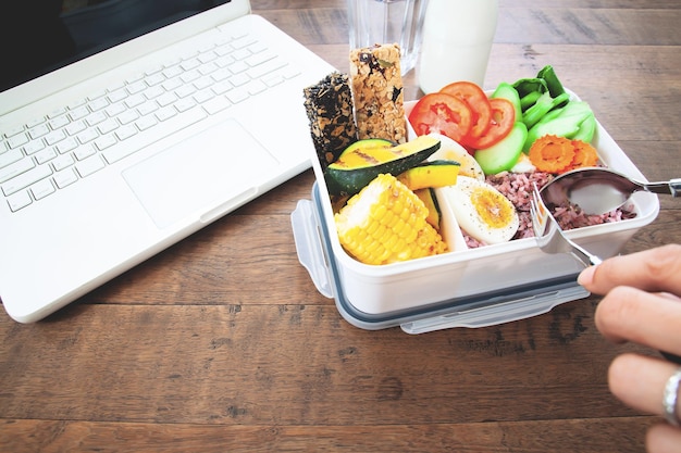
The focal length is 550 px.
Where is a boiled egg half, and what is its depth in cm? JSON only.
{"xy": [482, 211], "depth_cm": 31.8}
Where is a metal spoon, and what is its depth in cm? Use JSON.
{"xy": [599, 189], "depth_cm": 30.3}
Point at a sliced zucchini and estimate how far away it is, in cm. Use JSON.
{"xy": [375, 163], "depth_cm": 30.1}
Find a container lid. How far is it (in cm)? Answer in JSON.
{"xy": [422, 314], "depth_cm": 31.2}
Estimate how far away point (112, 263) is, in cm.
32.6
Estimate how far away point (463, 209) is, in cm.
31.7
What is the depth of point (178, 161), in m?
0.382
